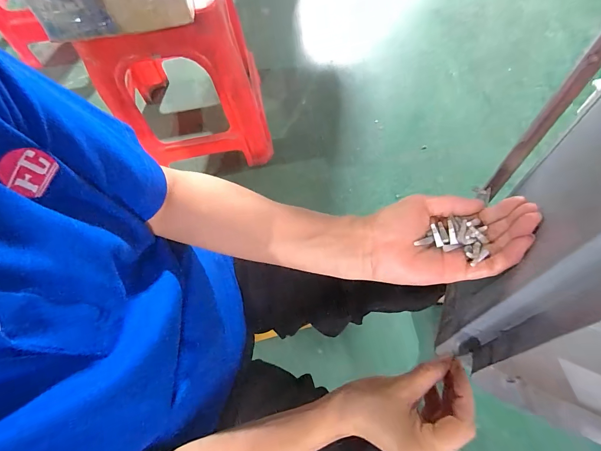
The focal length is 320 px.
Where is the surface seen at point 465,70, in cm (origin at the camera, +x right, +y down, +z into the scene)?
(59.7, -56.0, 115.5)

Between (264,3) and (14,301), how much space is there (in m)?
1.44

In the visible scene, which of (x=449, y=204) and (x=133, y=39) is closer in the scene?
(x=449, y=204)

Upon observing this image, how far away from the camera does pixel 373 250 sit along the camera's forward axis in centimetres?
26.1

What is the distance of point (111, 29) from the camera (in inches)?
21.98

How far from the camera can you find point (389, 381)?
11.00 inches

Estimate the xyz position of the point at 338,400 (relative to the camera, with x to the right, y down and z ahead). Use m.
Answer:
(0.034, 0.158, 0.287)

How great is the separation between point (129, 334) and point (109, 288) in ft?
0.13

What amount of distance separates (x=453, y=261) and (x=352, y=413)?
0.16m

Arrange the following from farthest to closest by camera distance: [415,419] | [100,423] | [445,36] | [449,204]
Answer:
1. [445,36]
2. [449,204]
3. [415,419]
4. [100,423]

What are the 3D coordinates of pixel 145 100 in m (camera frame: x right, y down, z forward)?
(-0.544, -0.438, 1.117)

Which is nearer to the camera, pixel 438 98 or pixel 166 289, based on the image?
pixel 166 289

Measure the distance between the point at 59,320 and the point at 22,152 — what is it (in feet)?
0.35

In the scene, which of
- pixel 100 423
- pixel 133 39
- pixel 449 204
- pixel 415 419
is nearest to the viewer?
pixel 100 423

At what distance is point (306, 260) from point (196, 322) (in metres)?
0.14

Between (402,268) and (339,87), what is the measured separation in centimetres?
101.1

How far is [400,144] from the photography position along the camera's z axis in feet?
3.48

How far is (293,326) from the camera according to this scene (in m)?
0.50

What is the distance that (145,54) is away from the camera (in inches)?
25.83

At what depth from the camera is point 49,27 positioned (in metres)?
0.55

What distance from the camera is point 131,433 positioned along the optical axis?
253 mm

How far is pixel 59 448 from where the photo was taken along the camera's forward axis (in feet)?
0.64

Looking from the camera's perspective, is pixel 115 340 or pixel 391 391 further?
pixel 391 391
